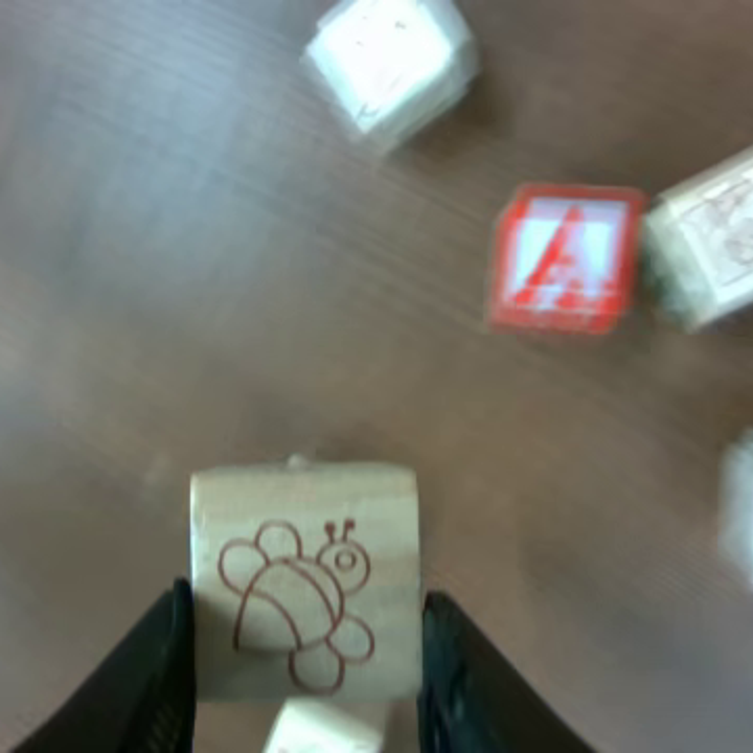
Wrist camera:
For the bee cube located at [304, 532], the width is 30 millimeters.
